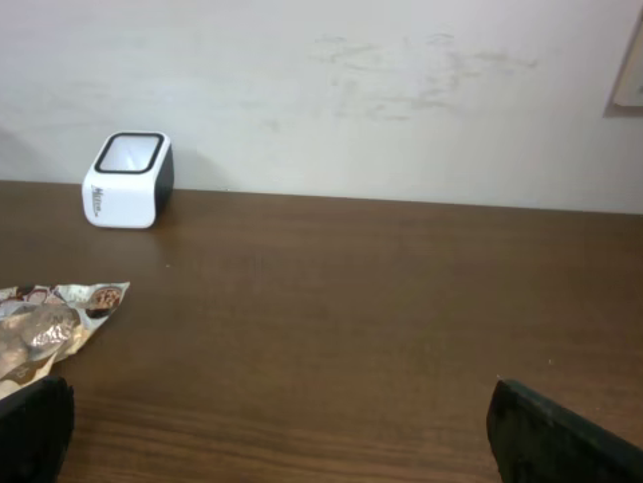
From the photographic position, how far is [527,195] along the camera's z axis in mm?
627

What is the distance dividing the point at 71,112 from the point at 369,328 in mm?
521

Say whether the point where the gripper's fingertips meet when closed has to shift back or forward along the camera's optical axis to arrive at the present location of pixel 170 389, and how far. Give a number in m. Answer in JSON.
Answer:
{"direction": "forward", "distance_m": 0.213}

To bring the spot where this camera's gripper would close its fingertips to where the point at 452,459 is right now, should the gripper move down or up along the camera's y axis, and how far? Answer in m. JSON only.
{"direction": "down", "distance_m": 0.101}

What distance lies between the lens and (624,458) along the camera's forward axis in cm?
6.6

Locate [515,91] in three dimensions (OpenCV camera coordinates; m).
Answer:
(0.238, -0.185, 0.560)

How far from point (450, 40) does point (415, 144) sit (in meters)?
0.130

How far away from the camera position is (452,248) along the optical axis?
517 mm

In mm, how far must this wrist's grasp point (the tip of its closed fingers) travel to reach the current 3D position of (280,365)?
251

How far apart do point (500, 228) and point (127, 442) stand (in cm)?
48.3

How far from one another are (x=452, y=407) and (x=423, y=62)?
41.0 cm

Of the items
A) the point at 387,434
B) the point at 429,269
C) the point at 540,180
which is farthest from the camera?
the point at 540,180

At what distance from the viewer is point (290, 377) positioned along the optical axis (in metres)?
0.326

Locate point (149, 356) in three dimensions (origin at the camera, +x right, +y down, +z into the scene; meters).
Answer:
(-0.138, 0.092, 0.335)

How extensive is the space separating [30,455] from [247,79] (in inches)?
21.62

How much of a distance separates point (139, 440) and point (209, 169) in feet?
1.408

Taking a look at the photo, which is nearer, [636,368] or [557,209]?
[636,368]

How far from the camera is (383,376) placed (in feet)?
1.098

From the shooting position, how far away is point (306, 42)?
1.765ft

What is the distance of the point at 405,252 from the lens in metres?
0.502

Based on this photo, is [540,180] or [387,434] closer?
[387,434]

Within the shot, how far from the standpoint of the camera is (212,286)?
0.425 metres

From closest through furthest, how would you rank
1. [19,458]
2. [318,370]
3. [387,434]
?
[19,458]
[387,434]
[318,370]

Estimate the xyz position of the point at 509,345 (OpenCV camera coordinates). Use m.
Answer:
(0.154, 0.086, 0.375)

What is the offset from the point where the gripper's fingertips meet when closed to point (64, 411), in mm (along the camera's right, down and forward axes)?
(-45, 2, -6)

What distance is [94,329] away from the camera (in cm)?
33.9

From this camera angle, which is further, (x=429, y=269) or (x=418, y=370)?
(x=429, y=269)
